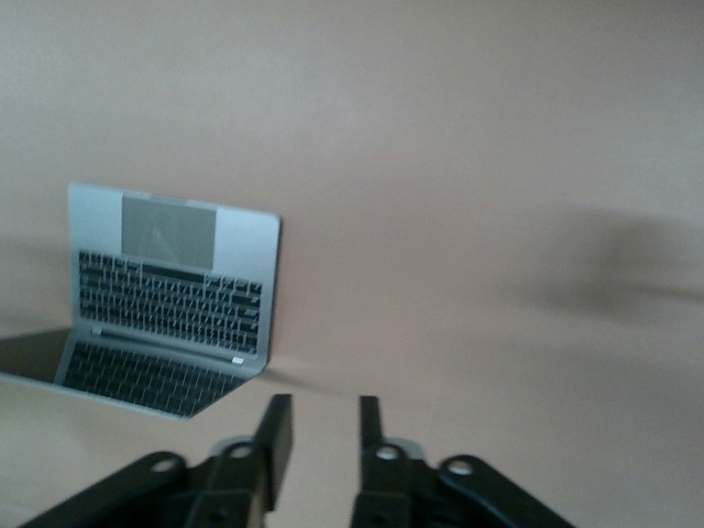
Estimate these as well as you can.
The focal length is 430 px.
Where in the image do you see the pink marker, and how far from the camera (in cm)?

I can't answer that: there isn't a pink marker in the photo.

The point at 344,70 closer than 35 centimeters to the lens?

no

